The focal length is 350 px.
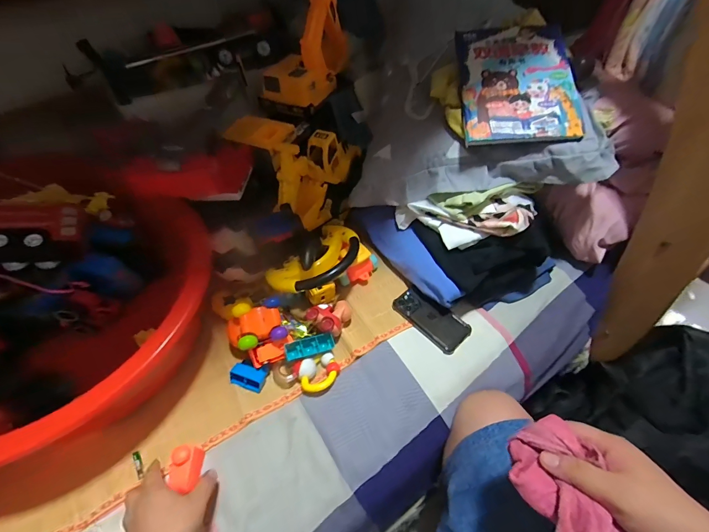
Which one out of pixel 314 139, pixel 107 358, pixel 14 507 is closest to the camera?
pixel 14 507

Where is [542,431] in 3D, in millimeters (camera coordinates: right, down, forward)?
(193, 170, 356)

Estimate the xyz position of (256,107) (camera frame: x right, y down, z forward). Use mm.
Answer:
(-291, -473, 1037)

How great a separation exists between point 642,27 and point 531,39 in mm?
291

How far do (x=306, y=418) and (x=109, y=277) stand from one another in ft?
1.569

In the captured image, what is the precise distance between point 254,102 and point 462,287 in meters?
0.816

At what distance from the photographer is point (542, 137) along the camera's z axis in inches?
22.81

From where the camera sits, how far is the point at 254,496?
1.729 ft

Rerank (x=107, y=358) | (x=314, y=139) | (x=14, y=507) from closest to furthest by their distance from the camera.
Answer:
(x=14, y=507), (x=107, y=358), (x=314, y=139)

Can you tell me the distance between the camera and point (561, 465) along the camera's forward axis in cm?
33.4

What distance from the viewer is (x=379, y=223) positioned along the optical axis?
30.24 inches

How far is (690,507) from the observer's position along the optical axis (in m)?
0.301

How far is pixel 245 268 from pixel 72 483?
1.387 feet

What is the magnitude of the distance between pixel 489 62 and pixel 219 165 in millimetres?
588

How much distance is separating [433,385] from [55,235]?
743 mm

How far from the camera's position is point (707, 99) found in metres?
0.476

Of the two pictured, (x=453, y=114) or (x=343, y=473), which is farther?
(x=453, y=114)

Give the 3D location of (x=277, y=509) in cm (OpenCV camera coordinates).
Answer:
(-11.5, 36.7, 52.4)

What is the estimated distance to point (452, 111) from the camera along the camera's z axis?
0.648 metres

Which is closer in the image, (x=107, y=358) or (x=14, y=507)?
(x=14, y=507)

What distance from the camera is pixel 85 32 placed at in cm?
110.4

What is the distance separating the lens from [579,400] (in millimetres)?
909

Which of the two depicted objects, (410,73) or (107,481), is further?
(410,73)
